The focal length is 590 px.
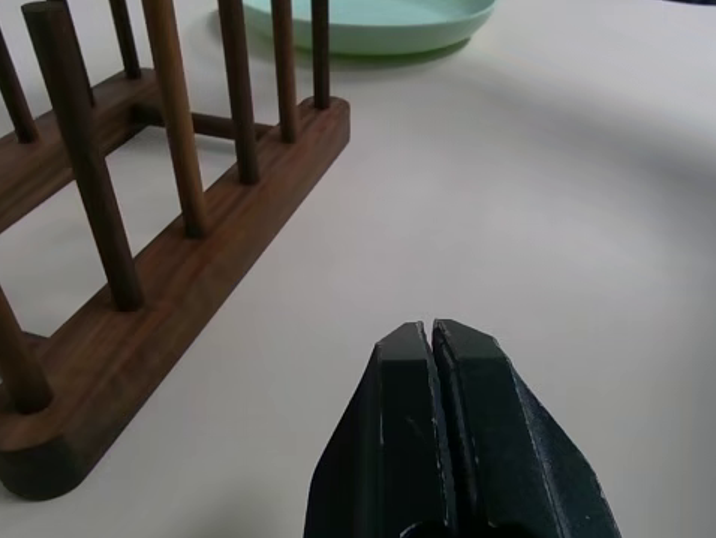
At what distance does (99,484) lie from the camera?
0.464ft

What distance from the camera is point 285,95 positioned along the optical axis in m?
0.238

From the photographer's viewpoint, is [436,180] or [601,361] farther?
[436,180]

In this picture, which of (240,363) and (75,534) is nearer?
(75,534)

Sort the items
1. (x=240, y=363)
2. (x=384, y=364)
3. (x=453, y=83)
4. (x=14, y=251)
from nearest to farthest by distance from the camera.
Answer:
(x=384, y=364) < (x=240, y=363) < (x=14, y=251) < (x=453, y=83)

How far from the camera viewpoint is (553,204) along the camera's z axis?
251 millimetres

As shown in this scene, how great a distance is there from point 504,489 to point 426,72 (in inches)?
13.54

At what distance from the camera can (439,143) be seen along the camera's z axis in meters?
0.294

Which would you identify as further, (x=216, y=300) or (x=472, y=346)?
(x=216, y=300)

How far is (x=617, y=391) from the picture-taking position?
6.65 inches

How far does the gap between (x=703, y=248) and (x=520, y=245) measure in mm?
75

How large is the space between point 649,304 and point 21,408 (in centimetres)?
19.0

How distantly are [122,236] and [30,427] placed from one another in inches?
1.97

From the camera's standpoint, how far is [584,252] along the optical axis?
0.224m

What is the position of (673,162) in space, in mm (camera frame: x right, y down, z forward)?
(155, -53, 288)

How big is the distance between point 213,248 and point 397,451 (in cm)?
13.7

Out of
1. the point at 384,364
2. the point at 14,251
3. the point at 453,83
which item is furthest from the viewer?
the point at 453,83

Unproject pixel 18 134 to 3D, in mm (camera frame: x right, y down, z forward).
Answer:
(-137, -54, 243)

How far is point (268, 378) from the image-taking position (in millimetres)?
170

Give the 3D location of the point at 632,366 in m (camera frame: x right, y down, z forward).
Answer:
(0.084, 0.030, 0.177)

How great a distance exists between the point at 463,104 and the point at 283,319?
199mm

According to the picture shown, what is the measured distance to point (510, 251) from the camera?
0.223 m

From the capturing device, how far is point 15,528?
0.132 meters
